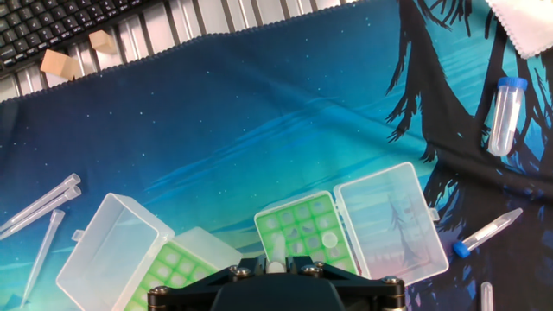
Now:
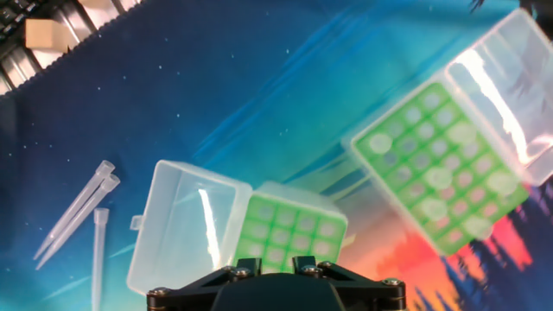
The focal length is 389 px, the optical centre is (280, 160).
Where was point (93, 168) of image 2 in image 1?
[63, 177]
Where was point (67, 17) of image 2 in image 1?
[80, 53]
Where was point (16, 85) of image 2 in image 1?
[24, 94]
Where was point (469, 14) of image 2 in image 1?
[386, 143]
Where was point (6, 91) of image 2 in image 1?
[14, 96]
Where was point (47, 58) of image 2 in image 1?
[54, 80]
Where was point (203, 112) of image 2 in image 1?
[164, 157]
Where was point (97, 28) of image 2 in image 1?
[101, 68]
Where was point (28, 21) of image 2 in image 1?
[48, 50]
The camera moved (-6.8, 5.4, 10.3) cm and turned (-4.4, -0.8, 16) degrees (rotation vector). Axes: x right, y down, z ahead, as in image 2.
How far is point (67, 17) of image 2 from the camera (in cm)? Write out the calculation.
Same point in image 1: (80, 53)
Lens distortion: small
Without the rotation = (80, 53) rotated by (4.4, 0.8, -16) degrees = (57, 81)
Disparity in y = 81 - 17 = 64 px
Pixels from centre = 81 - 160 = -79 px
Depth = (focal length * move down - pixels from centre * move ahead) / disparity = (389 * 5.4 - (-79) * 10.3) / 64 = (2100.6 - (-813.7)) / 64 = 2914.3 / 64 = 45.5 cm
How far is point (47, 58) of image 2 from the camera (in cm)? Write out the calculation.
Same point in image 1: (54, 80)
Lens distortion: small
Without the rotation = (54, 80) rotated by (4.4, 0.8, -16) degrees = (41, 115)
Disparity in y = 115 - 58 = 57 px
Pixels from centre = 115 - 160 = -45 px
Depth = (focal length * move down - pixels from centre * move ahead) / disparity = (389 * 5.4 - (-45) * 10.3) / 57 = (2100.6 - (-463.5)) / 57 = 2564.1 / 57 = 45.0 cm
